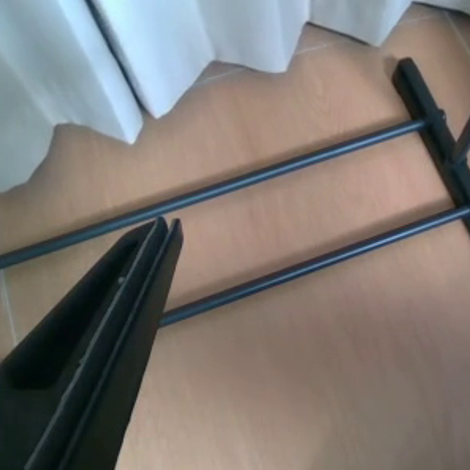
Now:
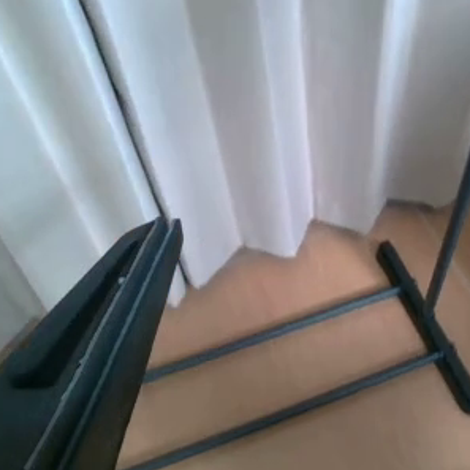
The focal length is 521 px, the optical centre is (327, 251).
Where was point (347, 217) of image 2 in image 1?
[355, 21]
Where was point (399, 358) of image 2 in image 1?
[418, 212]
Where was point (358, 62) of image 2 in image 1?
out of view
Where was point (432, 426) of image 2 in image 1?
[456, 296]
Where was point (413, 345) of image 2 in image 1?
[436, 196]
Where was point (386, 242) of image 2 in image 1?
[407, 61]
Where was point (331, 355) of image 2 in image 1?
[332, 206]
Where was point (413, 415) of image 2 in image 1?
[433, 282]
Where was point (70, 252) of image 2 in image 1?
out of view
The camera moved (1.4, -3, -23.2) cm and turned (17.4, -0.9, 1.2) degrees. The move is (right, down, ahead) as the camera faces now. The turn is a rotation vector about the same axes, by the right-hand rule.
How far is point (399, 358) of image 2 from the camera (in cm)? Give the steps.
In image 1: (418, 212)
Lens distortion: small
Without the rotation = (418, 212) rotated by (-17.4, 0.9, -1.2) degrees = (430, 370)
Disparity in x = 430 - 399 = 31 px
Pixels from centre = 430 - 327 = 103 px
Depth = (focal length * move right - pixels from centre * move ahead) / disparity = (521 * 1.4 - 103 * (-23.2)) / 31 = (729.4 - (-2389.6)) / 31 = 3119 / 31 = 100.6 cm
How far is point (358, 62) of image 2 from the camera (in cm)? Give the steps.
In image 1: out of view, so can't triangulate
Estimated depth: about 82.8 cm
